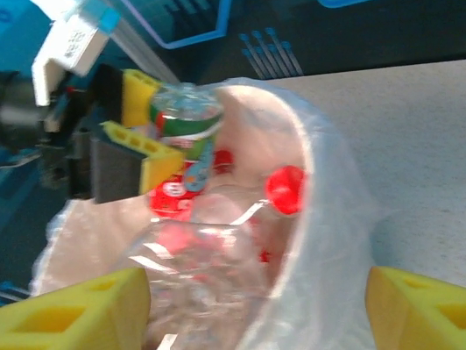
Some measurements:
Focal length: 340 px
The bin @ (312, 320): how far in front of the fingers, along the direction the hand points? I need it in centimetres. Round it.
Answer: 5 cm.
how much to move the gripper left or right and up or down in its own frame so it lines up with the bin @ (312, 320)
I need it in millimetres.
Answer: 28 mm to the right; 74 mm down.
